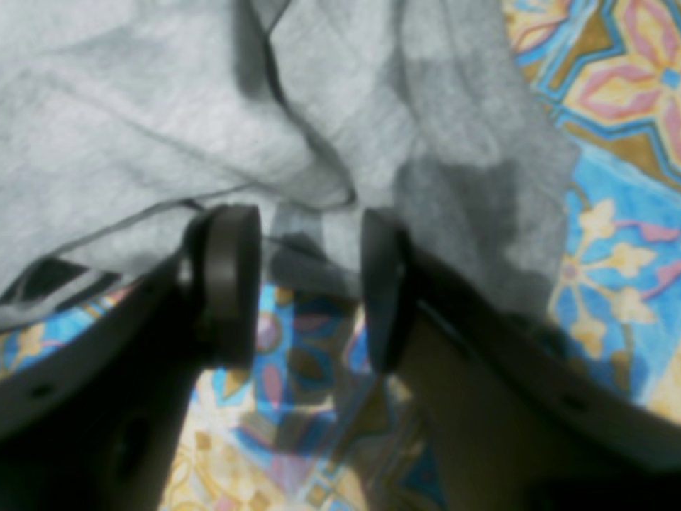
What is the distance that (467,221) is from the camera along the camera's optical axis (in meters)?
0.155

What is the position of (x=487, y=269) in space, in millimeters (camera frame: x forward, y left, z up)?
(153, -55, -5)

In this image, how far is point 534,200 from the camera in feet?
0.521

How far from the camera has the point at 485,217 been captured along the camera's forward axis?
0.157 meters

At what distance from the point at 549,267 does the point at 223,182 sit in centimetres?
12.9

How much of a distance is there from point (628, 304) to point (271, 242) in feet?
0.448

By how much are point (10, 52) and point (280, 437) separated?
228mm

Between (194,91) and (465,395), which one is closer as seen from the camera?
(465,395)

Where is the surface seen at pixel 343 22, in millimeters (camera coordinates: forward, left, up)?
(177, -1, 106)

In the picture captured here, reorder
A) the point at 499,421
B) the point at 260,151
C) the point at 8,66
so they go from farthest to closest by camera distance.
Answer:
the point at 8,66 → the point at 260,151 → the point at 499,421

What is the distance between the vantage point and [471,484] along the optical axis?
0.074 meters

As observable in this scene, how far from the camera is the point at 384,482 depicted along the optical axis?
5.73 inches

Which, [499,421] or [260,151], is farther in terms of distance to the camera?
[260,151]

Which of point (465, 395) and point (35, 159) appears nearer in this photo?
point (465, 395)

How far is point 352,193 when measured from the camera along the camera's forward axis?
15.4cm

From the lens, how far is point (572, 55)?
171mm

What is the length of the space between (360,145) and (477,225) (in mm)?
57

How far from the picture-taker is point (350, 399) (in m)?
0.150

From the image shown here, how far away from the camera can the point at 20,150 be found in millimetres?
167

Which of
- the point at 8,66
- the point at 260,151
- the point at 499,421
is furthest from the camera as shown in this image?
the point at 8,66

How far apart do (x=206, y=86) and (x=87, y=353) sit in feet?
0.355

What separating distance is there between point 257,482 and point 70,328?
100 millimetres

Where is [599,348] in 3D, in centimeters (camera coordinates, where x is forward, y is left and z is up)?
(15.3, -9.5, -3.4)
